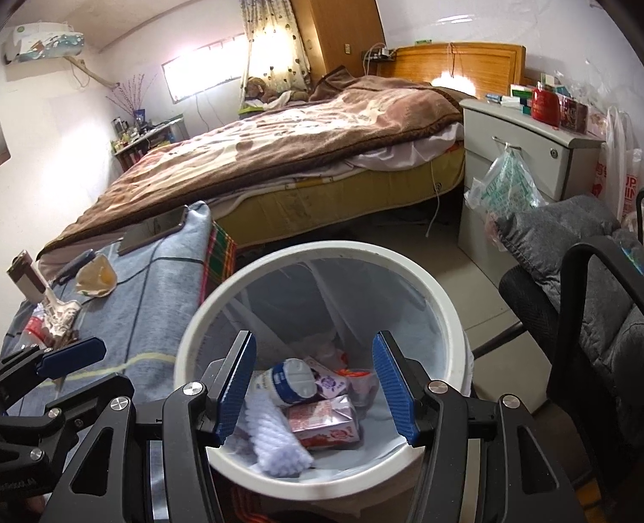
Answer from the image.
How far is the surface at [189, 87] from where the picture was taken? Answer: around 206.5 cm
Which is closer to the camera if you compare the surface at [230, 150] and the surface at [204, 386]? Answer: the surface at [204, 386]
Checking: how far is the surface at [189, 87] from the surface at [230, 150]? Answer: around 202.0 cm
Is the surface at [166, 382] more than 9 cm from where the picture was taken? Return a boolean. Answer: true
